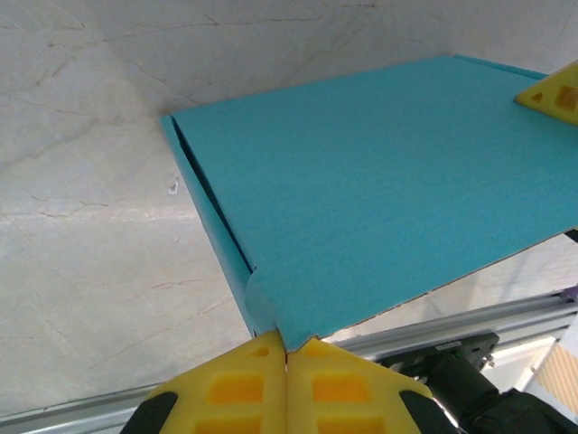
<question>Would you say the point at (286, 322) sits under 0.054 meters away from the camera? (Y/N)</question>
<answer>N</answer>
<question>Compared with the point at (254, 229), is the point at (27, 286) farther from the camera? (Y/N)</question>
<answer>Y</answer>
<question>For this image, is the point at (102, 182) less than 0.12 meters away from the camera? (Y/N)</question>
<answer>N</answer>
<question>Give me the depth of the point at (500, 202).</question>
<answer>The camera is 0.116 meters from the point at (500, 202).</answer>
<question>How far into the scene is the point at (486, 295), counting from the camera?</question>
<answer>0.430 meters, roughly.</answer>
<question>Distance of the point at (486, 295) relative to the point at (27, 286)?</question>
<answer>Around 0.459 meters, point to point.</answer>
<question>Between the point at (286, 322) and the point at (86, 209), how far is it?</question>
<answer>0.159 meters or so.</answer>
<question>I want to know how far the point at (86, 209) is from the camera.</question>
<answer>It's 0.196 meters away.</answer>
